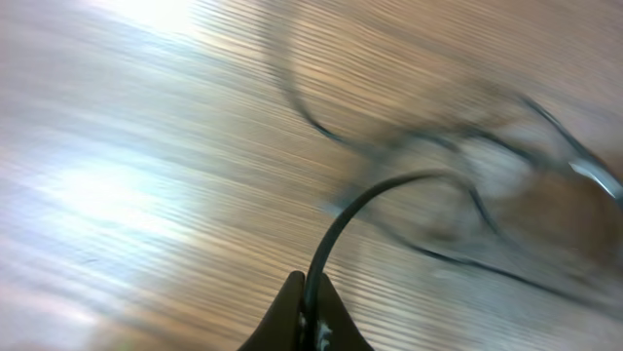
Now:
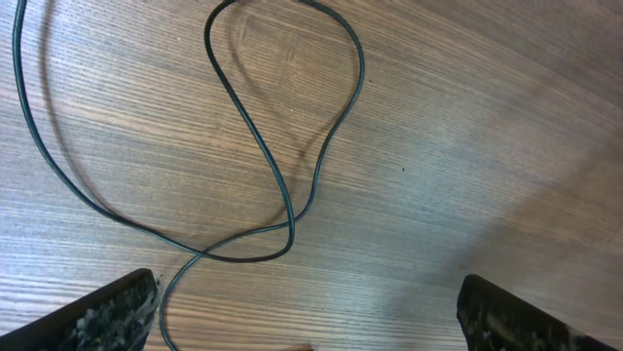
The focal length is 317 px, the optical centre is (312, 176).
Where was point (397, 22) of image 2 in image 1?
out of view
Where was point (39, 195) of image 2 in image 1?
[118, 103]
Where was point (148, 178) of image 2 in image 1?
[213, 99]
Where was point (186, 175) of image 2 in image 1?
[250, 100]
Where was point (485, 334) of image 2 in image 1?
on the gripper
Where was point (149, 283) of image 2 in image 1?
on the gripper
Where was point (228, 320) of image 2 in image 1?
[276, 266]
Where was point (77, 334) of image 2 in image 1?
on the gripper
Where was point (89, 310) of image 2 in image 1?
on the gripper
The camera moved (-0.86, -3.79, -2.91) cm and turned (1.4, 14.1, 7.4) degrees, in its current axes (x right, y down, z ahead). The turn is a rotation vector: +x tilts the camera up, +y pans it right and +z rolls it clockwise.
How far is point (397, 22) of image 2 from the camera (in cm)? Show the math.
Match in image 1: out of view, so can't triangulate
Depth ≈ 24.0 cm
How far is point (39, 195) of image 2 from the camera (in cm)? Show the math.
Match in image 1: (118, 103)
Lens distortion: small
Without the rotation = (118, 103) rotated by (-1.4, -14.1, -7.4) degrees = (-20, 133)
Shift in y = 133 - 195 = -62 px
Pixels from centre = 133 - 176 = -43 px
Depth = (focal length * move down - pixels from centre * move ahead) / shift = (317 * (-3.79) - (-43) * (-2.91)) / (-62) = (-1201.43 - 125.13) / (-62) = -1326.56 / (-62) = 21.4 cm
